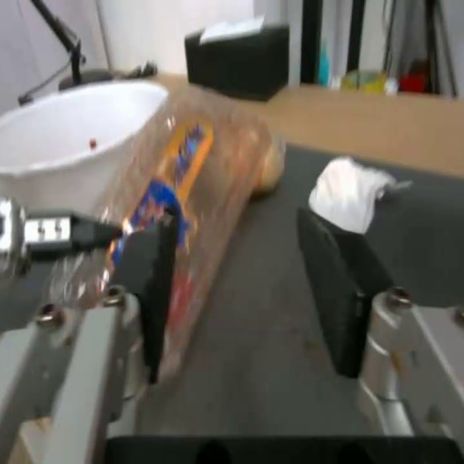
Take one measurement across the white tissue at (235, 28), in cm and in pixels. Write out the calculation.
Actual size ~ 12.7 cm
Endpoints: (202, 34), (262, 24)
Size in the image = sqrt((262 - 202)**2 + (34 - 24)**2) = 61 px
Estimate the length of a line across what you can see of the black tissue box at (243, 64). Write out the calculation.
Actual size ~ 22.0 cm
Endpoints: (187, 68), (288, 61)
Size in the image = sqrt((288 - 187)**2 + (68 - 61)**2) = 101 px
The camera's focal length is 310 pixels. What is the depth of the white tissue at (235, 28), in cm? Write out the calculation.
Distance from the camera = focal length * actual size / size in the image = 310 * 12.7 / 61 = 64.5 cm
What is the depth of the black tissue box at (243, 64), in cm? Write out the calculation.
Distance from the camera = focal length * actual size / size in the image = 310 * 22.0 / 101 = 67.5 cm
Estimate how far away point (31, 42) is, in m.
1.133
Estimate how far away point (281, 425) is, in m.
0.203
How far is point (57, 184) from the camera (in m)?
0.297
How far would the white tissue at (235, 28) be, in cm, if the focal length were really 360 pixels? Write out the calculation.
Distance from the camera = focal length * actual size / size in the image = 360 * 12.7 / 61 = 75.0 cm
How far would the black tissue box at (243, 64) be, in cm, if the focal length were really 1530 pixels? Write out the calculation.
Distance from the camera = focal length * actual size / size in the image = 1530 * 22.0 / 101 = 333.3 cm
